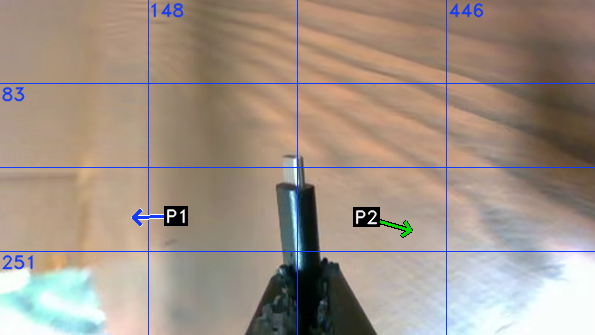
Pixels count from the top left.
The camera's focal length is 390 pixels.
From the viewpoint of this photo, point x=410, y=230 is 152 millimeters away.
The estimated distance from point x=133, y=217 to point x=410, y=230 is 419 millimeters.
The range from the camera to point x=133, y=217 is 487 millimeters.
